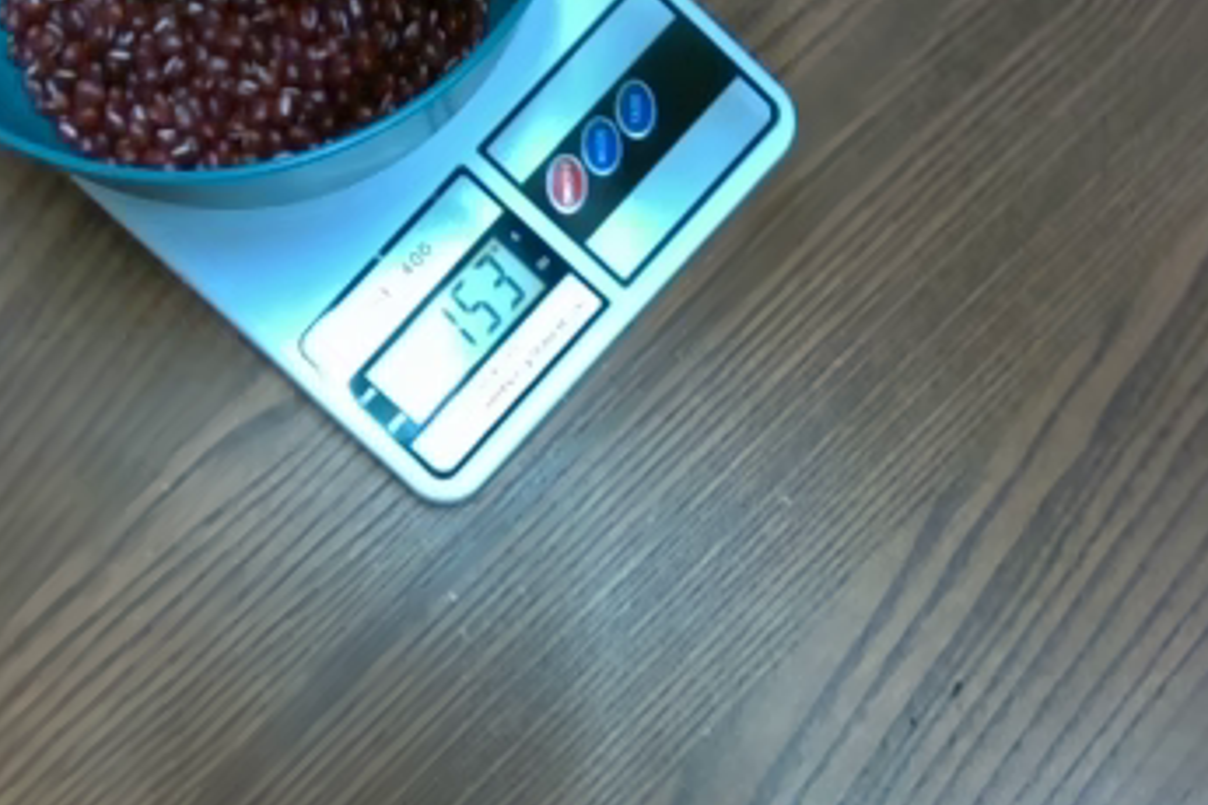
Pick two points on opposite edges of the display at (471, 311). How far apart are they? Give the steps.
Actual size ≈ 5.3 cm
Edges: (390, 401), (519, 259)
Size in pixels = √((519 − 390)² + (401 − 259)²) = 192 px
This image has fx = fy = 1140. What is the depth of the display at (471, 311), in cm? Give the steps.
Distance = focal length × actual size ÷ size in pixels = 1140 × 5.3 ÷ 192 = 31.5 cm
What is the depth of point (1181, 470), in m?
0.323
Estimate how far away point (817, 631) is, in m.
0.321
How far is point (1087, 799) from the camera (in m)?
0.317
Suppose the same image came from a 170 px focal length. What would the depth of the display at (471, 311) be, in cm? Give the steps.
Distance = focal length × actual size ÷ size in pixels = 170 × 5.3 ÷ 192 = 4.7 cm
